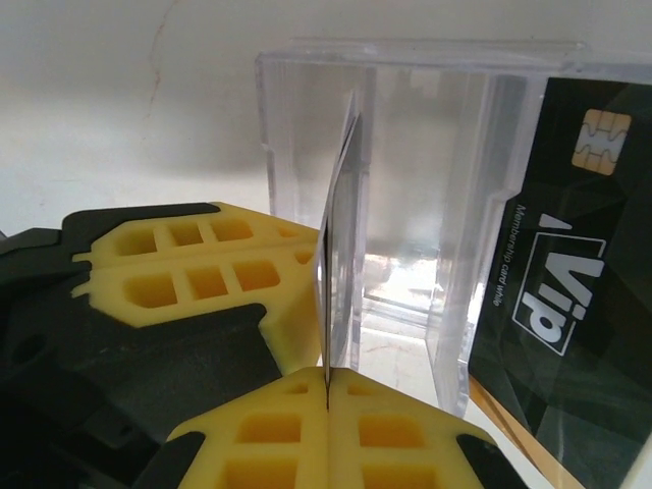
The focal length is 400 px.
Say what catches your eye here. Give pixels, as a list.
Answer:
- clear plastic case [408, 153]
- black credit card [571, 275]

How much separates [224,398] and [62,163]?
209 millimetres

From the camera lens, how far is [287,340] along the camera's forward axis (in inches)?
3.44

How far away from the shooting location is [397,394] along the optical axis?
0.077m

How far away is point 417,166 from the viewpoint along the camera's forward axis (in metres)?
0.143

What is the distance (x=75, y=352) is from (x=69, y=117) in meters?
0.191

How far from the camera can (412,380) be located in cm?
18.8

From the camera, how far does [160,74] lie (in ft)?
0.574

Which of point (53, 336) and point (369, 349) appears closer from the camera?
point (53, 336)

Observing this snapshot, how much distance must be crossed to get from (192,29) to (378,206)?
0.103 m

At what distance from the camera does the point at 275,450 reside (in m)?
0.059

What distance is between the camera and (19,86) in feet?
0.715

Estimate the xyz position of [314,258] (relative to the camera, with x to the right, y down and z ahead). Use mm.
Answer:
(-2, 3, 100)

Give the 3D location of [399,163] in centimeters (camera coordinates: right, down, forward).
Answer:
(2.8, -3.0, 14.6)

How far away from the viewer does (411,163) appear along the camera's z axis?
144 millimetres

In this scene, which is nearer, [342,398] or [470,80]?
[342,398]

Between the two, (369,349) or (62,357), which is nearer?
(62,357)

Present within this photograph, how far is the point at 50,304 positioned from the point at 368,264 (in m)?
0.118
